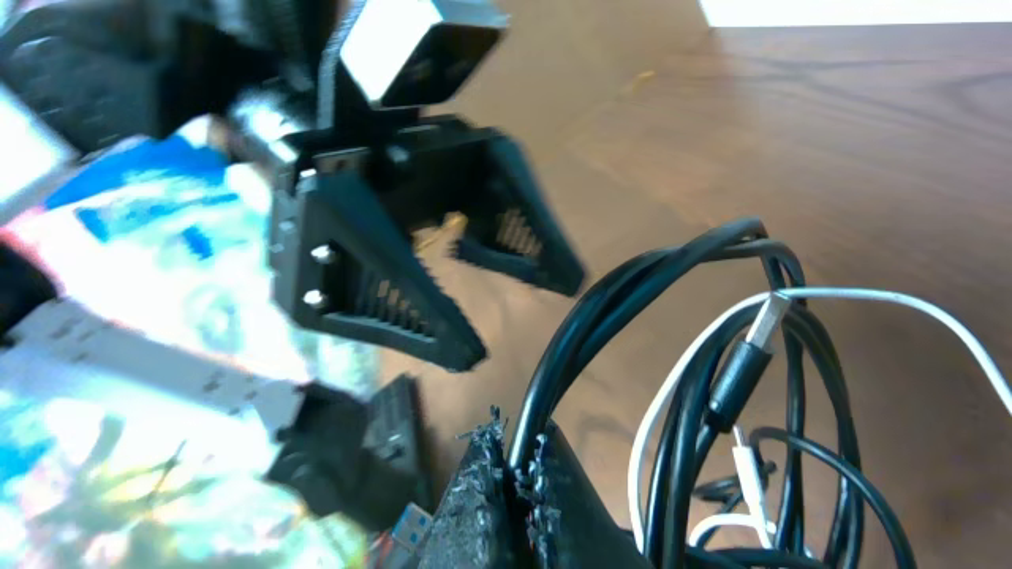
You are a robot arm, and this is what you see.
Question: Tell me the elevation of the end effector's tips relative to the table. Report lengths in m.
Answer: 0.280

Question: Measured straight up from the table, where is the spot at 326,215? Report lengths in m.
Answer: 0.315

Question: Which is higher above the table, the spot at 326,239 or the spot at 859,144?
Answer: spot at 326,239

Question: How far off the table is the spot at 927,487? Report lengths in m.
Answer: 0.000

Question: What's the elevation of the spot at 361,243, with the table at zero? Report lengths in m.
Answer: 0.302

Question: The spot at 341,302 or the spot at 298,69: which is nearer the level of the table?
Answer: spot at 341,302

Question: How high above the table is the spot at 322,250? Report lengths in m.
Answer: 0.307

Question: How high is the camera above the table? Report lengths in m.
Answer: 0.349

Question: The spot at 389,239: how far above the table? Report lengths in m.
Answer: 0.297

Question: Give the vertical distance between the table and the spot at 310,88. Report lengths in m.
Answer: 0.346

